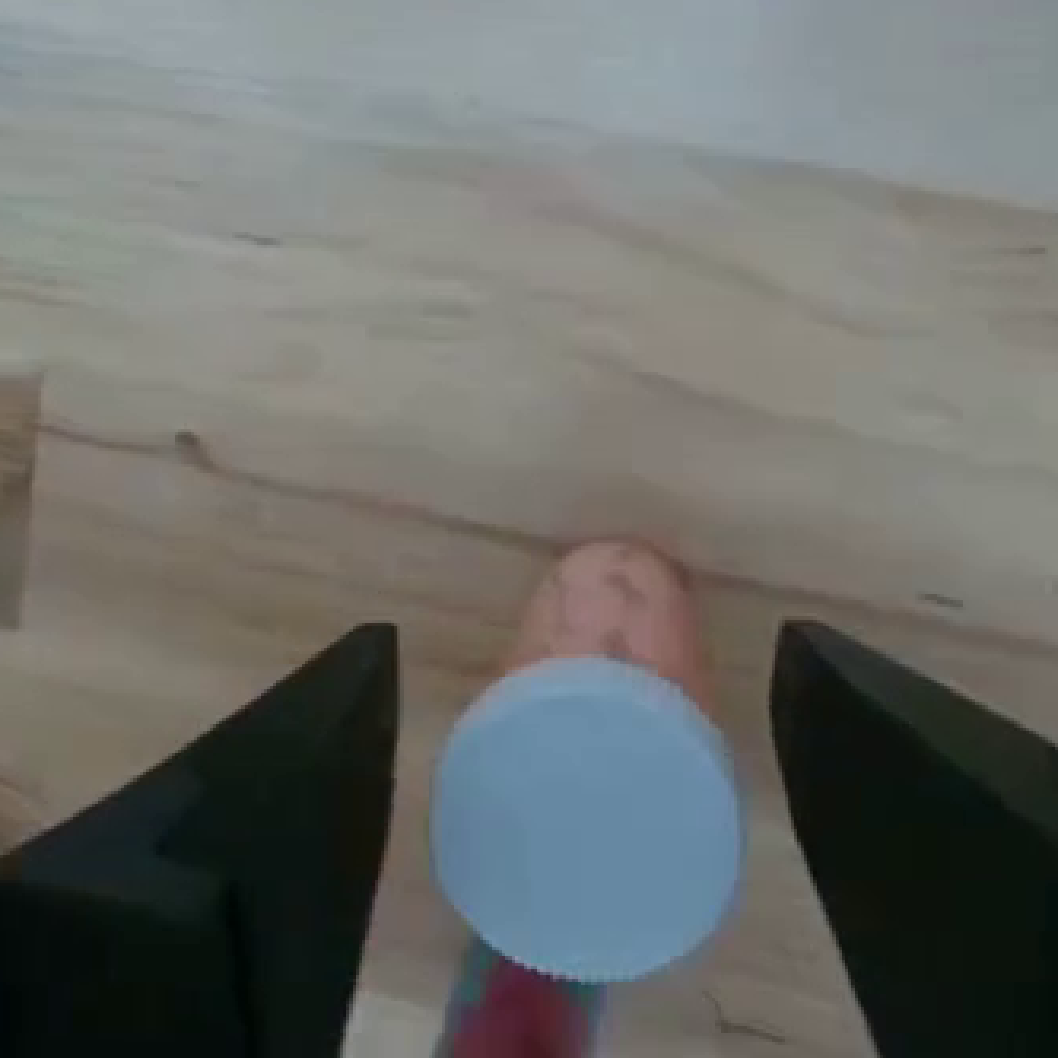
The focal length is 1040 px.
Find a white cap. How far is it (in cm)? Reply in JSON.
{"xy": [589, 792], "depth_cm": 7.8}
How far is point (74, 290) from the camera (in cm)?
14.5
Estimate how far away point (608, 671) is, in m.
0.078
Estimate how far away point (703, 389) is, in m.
0.133
